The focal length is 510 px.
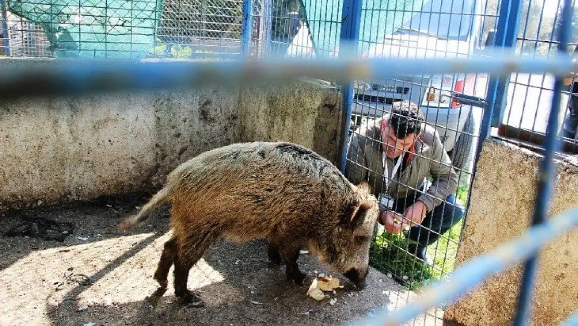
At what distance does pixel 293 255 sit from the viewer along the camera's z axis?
4.21 metres

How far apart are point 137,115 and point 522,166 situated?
4.11 m

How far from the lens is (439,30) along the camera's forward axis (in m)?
4.07

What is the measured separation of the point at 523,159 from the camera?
3.23 meters

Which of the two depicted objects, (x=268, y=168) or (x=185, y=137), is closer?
(x=268, y=168)

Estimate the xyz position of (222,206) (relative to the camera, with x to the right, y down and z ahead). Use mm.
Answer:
(-504, 328, 3836)

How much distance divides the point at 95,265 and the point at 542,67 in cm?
425

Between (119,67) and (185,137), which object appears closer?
(119,67)

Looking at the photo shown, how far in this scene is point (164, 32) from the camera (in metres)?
5.88

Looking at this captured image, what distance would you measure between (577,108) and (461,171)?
178 cm

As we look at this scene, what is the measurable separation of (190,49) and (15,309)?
3421mm

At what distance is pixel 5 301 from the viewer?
3848 millimetres

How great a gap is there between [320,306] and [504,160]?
6.03 ft

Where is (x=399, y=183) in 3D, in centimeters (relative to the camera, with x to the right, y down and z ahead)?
(98, 19, 452)

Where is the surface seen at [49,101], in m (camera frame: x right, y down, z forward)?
(-0.30, -0.08, 0.63)

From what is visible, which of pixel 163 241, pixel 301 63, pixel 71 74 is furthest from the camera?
pixel 163 241

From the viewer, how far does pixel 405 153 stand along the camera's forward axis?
4.66 metres

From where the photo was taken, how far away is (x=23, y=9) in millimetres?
5199

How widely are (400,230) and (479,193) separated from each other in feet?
3.61

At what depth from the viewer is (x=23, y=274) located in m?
4.24

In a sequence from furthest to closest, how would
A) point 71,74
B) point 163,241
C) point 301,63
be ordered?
1. point 163,241
2. point 301,63
3. point 71,74

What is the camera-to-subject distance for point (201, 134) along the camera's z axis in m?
6.18
